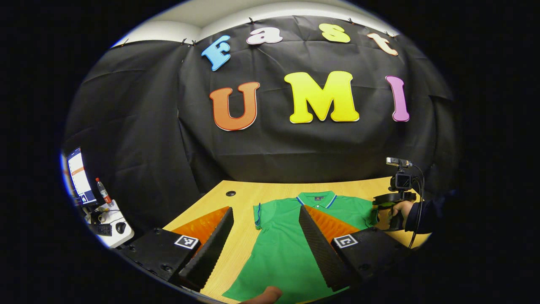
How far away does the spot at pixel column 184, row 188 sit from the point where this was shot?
774 mm
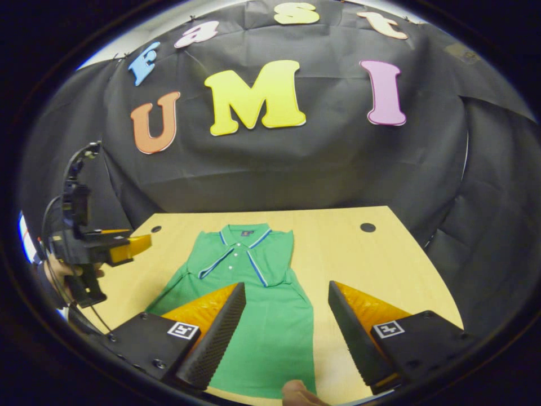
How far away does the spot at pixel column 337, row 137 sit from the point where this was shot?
555 mm
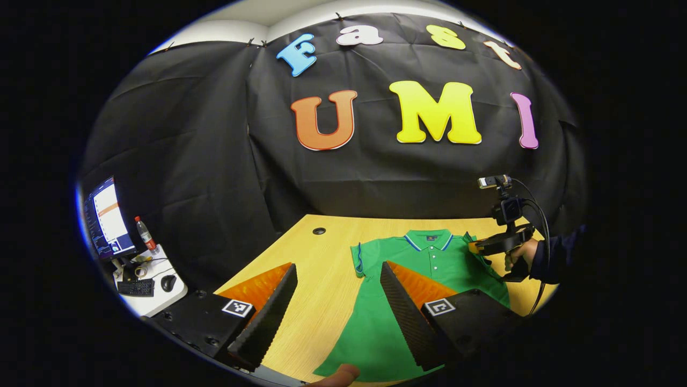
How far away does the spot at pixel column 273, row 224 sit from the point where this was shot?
936 mm
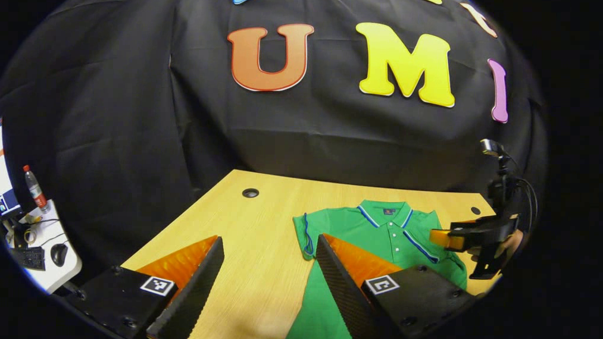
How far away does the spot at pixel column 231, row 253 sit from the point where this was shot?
341 mm
